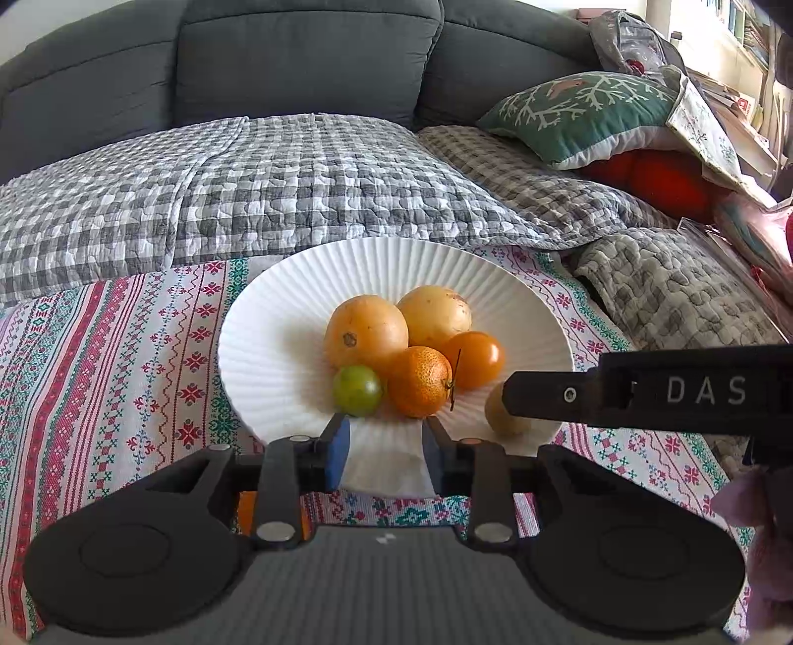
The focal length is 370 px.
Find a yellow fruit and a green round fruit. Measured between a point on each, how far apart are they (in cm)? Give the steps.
Yellow fruit: pixel (436, 314), depth ≈ 22.3 cm
Green round fruit: pixel (356, 384), depth ≈ 18.6 cm
Gap in the image plane ≈ 5.9 cm
Depth gap = 22.3 - 18.6 = 3.7 cm
Straight-line distance = sqrt(gap in the image plane^2 + depth gap^2) = sqrt(5.9^2 + 3.7^2) = 7.0 cm
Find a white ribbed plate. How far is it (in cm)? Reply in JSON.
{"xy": [276, 375], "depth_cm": 20.0}
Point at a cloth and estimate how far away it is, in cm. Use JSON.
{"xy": [111, 388], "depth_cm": 20.0}
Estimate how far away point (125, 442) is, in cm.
17.3
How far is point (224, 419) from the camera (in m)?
0.200
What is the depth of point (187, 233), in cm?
29.9
